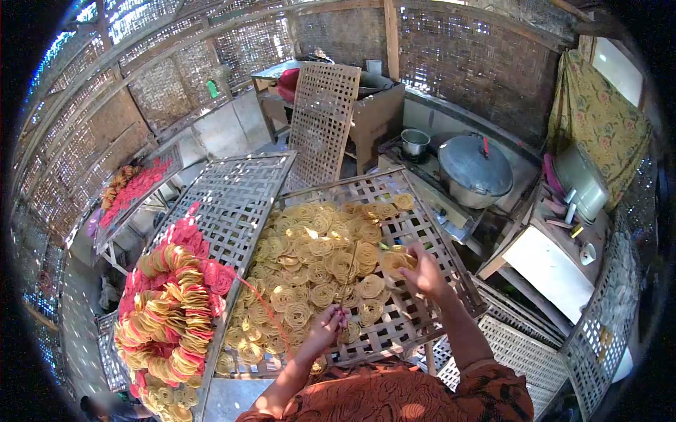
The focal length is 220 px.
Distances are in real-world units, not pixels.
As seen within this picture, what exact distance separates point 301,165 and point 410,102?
3.211 feet

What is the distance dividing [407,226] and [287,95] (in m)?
1.547

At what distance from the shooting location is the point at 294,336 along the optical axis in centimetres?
45.7

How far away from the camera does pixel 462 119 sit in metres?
1.167

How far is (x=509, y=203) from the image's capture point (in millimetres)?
1150

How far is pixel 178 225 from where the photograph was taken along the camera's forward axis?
0.668 metres

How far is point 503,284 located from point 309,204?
1.066 m

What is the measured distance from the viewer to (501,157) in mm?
901

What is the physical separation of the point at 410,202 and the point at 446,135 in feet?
2.728

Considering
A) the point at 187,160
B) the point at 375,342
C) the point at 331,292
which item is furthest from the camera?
the point at 187,160

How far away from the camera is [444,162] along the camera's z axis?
95.6cm

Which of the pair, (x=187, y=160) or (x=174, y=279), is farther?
(x=187, y=160)

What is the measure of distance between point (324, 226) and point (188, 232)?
1.617ft

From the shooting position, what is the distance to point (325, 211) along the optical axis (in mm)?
684

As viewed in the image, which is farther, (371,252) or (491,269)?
(491,269)

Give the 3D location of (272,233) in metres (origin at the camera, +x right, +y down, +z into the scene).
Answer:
(-0.204, 0.078, 0.638)

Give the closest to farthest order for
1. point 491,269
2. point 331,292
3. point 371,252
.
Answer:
point 331,292
point 371,252
point 491,269

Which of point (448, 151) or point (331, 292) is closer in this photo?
point (331, 292)

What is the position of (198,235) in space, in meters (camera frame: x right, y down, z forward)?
(-0.478, 0.094, 0.618)

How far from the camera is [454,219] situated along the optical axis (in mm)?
1064

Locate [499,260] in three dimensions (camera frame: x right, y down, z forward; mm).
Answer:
(742, 242, 774)

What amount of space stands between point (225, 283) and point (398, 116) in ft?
4.942

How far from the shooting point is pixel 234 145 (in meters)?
2.037
